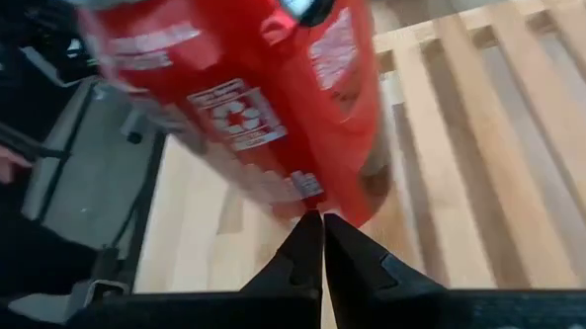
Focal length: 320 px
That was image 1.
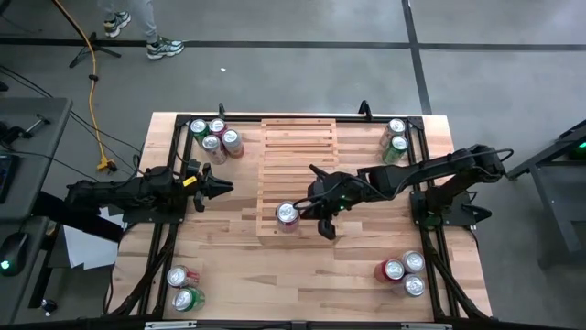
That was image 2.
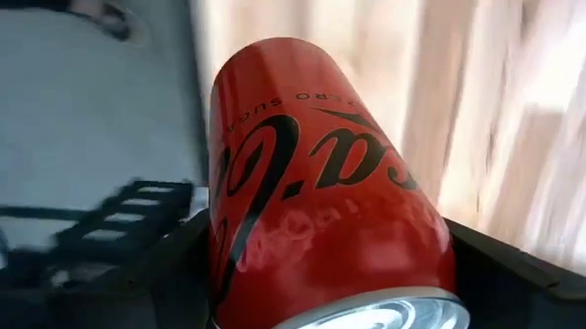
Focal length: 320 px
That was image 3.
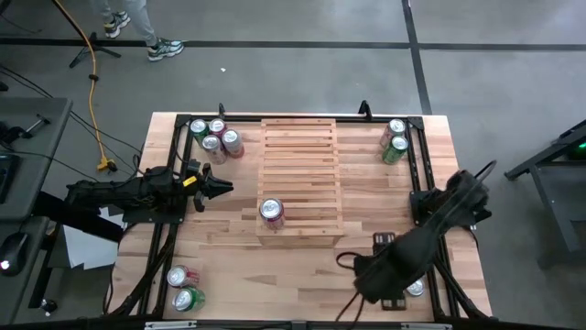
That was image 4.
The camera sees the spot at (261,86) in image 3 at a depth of 10 centimeters.
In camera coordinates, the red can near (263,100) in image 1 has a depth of 8 centimeters.
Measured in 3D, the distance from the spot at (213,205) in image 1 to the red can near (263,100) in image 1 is 32 centimeters.
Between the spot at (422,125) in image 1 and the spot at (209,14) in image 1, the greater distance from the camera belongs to the spot at (422,125) in image 1.
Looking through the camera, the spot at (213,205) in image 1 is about 38 centimeters away.
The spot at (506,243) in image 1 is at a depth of 13 centimeters.
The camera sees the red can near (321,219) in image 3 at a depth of 7 centimeters.
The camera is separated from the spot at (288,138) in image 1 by 9 centimeters.
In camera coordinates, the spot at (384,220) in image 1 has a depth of 15 centimeters.
